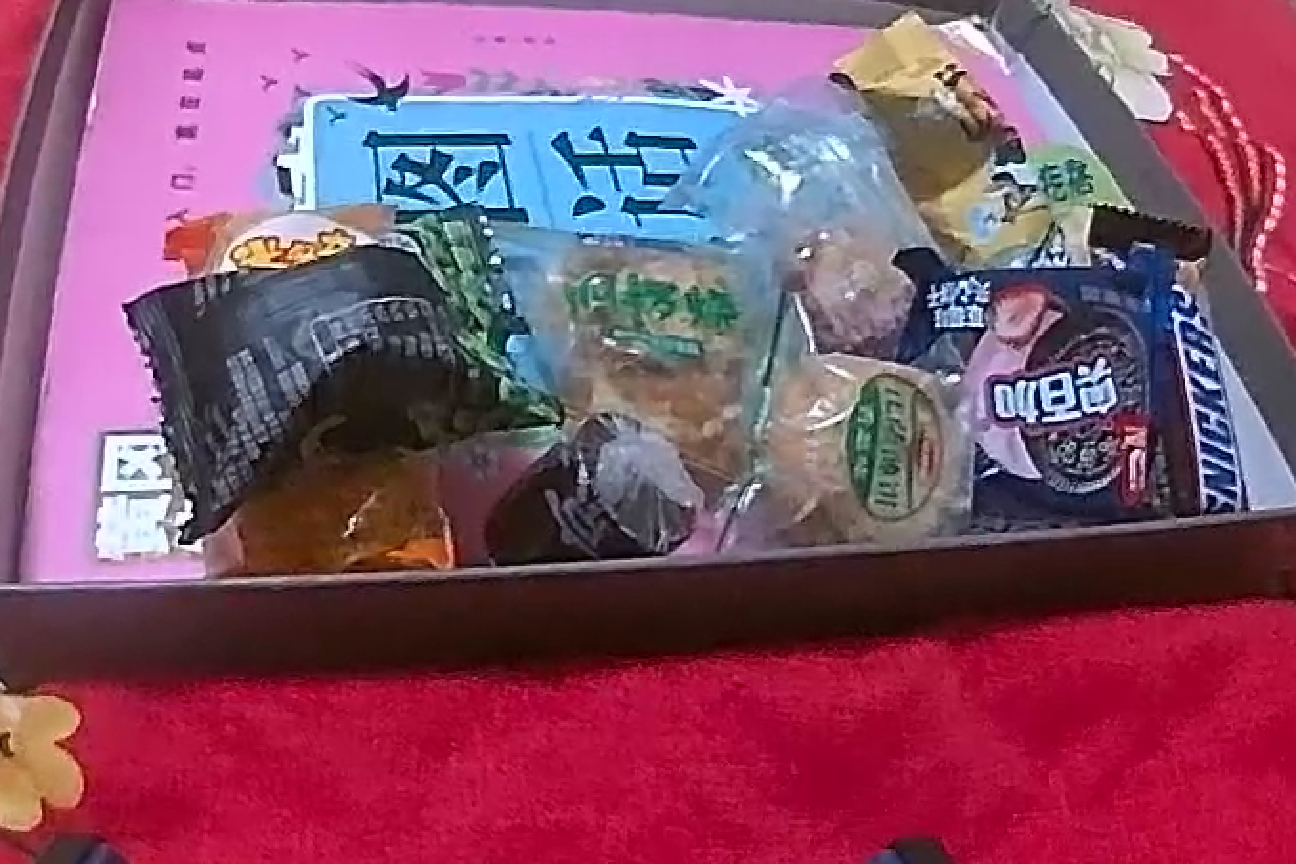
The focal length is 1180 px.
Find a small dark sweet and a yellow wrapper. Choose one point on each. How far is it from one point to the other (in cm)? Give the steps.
Small dark sweet: at (599, 492), depth ~ 19.0 cm
Yellow wrapper: at (914, 83), depth ~ 24.6 cm
Offset in the image plane ~ 12.5 cm
Depth offset = 24.6 - 19.0 = 5.6 cm
Total distance = sqrt(offset in the image plane**2 + depth offset**2) = sqrt(12.5**2 + 5.6**2) = 13.7 cm
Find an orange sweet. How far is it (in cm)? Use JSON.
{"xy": [339, 534], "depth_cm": 19.5}
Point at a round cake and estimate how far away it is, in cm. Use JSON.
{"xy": [866, 446], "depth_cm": 19.7}
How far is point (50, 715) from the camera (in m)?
0.178
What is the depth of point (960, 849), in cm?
20.3
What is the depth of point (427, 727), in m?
0.194
